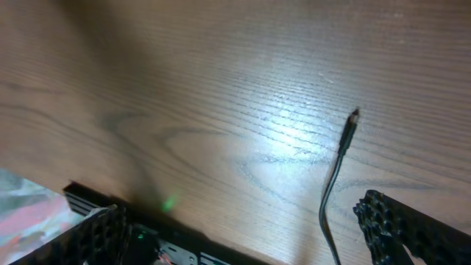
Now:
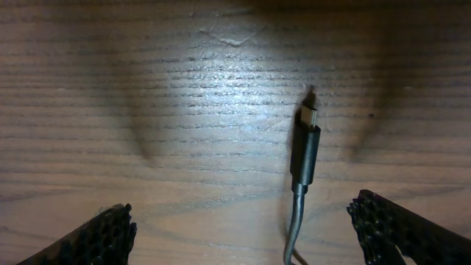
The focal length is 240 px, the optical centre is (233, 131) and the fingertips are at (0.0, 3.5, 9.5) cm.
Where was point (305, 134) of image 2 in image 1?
[350, 126]
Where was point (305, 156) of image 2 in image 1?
[347, 136]
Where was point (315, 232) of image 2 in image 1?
[343, 203]
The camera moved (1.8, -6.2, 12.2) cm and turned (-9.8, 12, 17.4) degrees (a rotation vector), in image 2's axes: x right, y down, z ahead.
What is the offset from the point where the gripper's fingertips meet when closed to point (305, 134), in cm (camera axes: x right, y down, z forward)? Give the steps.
Same point in image 1: (350, 126)
Lens distortion: small
Without the rotation = (350, 126) rotated by (9.8, -12, -17.4) degrees = (283, 61)
Disparity in y = 61 − 134 = -73 px
Pixels from centre = 61 − 131 = -70 px
Depth = (focal length × move down − pixels from centre × move ahead) / disparity = (240 × (-6.2) − (-70) × 12.2) / (-73) = (-1488 − (-854)) / (-73) = -634 / (-73) = 8.7 cm
Right of the camera = (x − centre x) × depth / focal length = (305 − 233) × 8.7 / 240 = 2.6 cm
Down from the camera = (y − centre y) × depth / focal length = (134 − 131) × 8.7 / 240 = 0.1 cm
Offset = (right, down, depth) − fingertips = (2.6, 0.1, 8.7) − (0.0, 3.5, 9.5) = (2.6, -3.4, -0.8) cm
Between the fingers? no
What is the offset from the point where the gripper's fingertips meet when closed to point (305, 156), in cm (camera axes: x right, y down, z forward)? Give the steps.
Same point in image 1: (347, 136)
Lens distortion: small
Without the rotation = (347, 136) rotated by (9.8, -12, -17.4) degrees = (283, 71)
Disparity in y = 71 − 156 = -85 px
Pixels from centre = 71 − 131 = -60 px
Depth = (focal length × move down − pixels from centre × move ahead) / disparity = (240 × (-6.2) − (-60) × 12.2) / (-85) = (-1488 − (-732)) / (-85) = -756 / (-85) = 8.9 cm
Right of the camera = (x − centre x) × depth / focal length = (305 − 233) × 8.9 / 240 = 2.7 cm
Down from the camera = (y − centre y) × depth / focal length = (156 − 131) × 8.9 / 240 = 0.9 cm
Offset = (right, down, depth) − fingertips = (2.7, 0.9, 8.9) − (0.0, 3.5, 9.5) = (2.7, -2.6, -0.6) cm
Between the fingers? no
